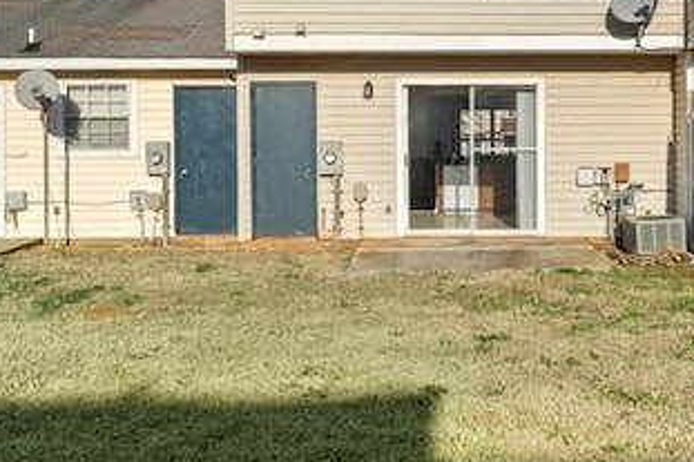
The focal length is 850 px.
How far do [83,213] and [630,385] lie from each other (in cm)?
950

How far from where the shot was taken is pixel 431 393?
16.3 feet

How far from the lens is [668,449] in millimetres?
3930

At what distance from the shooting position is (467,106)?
1153cm

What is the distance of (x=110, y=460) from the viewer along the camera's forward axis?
424cm

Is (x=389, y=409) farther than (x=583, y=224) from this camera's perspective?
No

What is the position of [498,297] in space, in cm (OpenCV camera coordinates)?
(141, 62, 778)

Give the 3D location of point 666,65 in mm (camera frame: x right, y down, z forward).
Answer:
(4378, -2259, 11017)

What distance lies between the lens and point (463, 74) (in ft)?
37.1

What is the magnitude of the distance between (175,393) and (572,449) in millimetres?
2383

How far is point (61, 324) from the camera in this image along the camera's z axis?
23.9 ft

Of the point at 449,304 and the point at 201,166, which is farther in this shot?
the point at 201,166

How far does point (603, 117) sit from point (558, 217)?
4.99 ft

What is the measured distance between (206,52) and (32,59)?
2.39 metres

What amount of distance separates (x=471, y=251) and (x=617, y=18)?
141 inches

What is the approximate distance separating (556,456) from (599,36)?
792cm

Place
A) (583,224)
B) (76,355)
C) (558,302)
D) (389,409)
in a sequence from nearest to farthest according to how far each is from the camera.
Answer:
1. (389,409)
2. (76,355)
3. (558,302)
4. (583,224)

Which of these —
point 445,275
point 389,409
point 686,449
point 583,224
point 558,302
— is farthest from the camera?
point 583,224

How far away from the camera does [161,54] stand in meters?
12.2

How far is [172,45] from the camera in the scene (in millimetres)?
12457

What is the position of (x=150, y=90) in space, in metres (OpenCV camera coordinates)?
(-2.74, -2.01, 12.37)

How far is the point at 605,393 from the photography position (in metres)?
4.84

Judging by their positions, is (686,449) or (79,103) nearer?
(686,449)
